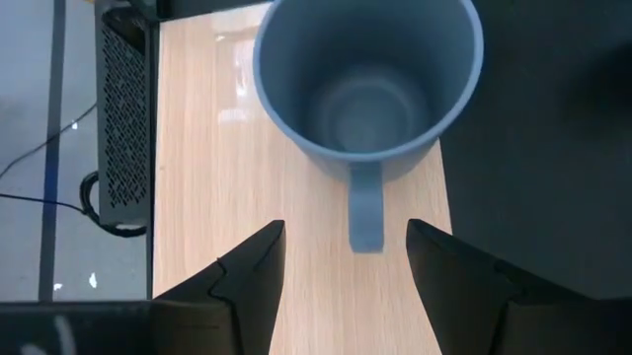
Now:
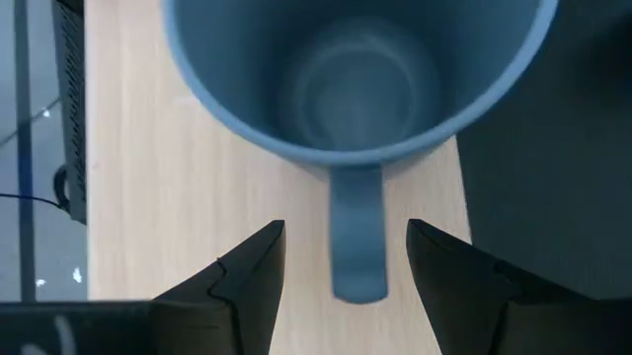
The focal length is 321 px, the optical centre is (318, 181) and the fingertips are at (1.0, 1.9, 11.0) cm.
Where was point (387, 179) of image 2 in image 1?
[387, 181]
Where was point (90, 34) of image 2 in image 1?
[162, 55]
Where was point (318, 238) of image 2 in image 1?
[335, 234]
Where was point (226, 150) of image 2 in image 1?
[265, 159]
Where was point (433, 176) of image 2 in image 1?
[423, 182]
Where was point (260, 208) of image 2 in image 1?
[291, 208]
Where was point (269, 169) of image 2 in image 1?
[298, 175]
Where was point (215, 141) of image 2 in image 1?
[257, 150]
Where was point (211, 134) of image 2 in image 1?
[254, 143]
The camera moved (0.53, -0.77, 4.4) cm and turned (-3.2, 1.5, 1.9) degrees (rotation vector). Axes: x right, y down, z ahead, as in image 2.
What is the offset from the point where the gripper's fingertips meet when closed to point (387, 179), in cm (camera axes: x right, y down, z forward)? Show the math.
Match in image 1: (387, 181)
Lens distortion: small, but the shift is too small to rely on once the turn is undone
Depth ≈ 14.1 cm
Right of the camera = (x − centre x) × depth ÷ focal length = (387 − 318) × 14.1 ÷ 321 = 3.0 cm
Down from the camera = (y − centre y) × depth ÷ focal length = (179 − 181) × 14.1 ÷ 321 = -0.1 cm
Offset = (right, down, depth) − fingertips = (3.0, -0.1, 14.1) − (1.0, 1.9, 11.0) = (2.0, -2.0, 3.1) cm
Between the fingers? no
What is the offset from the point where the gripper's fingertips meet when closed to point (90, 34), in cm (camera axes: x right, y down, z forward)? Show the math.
Match in image 1: (162, 55)
Lens distortion: small
With the camera's turn undone = (162, 55) rotated by (3.2, -1.5, -1.9) degrees = (143, 38)
Disparity in x = 143 − 90 = 53 px
Pixels from centre = 143 − 318 = -175 px
Depth = (focal length × move right − pixels from centre × move ahead) ÷ disparity = (321 × 0.53 − (-175) × 4.4) ÷ 53 = (170.13 − (-770)) ÷ 53 = 940.13 ÷ 53 = 17.7 cm
Right of the camera ≈ -12.8 cm
Down from the camera ≈ -8.3 cm
Offset = (right, down, depth) − fingertips = (-12.8, -8.3, 17.7) − (1.0, 1.9, 11.0) = (-13.8, -10.2, 6.7) cm
Between the fingers? no
